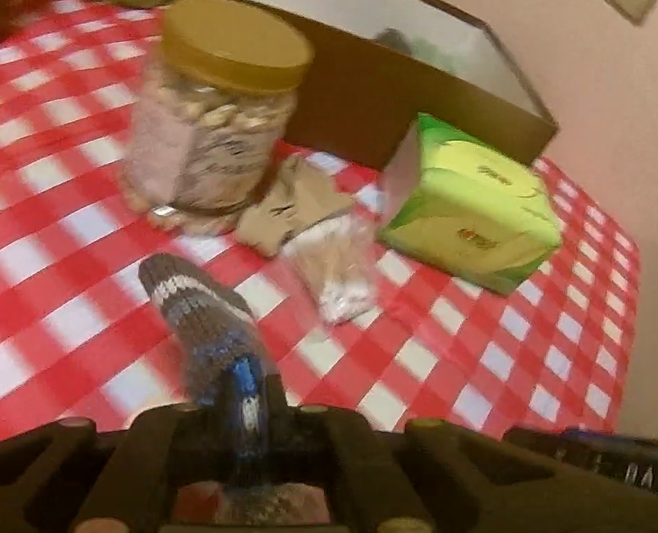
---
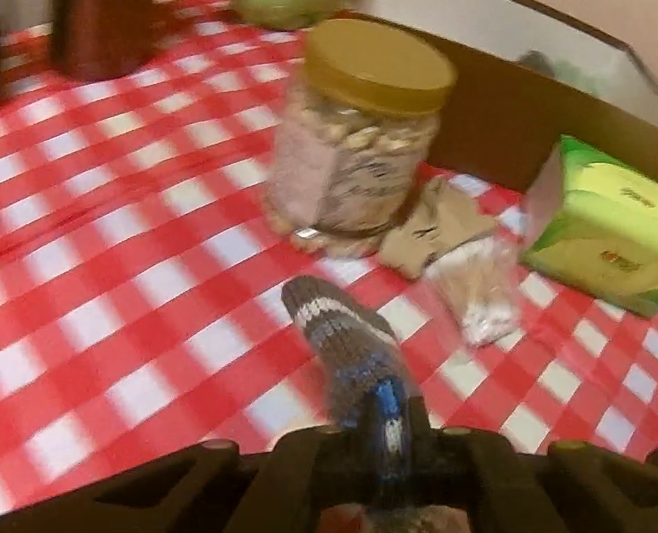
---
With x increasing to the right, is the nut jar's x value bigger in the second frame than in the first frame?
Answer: yes
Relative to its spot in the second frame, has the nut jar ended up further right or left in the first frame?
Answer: left
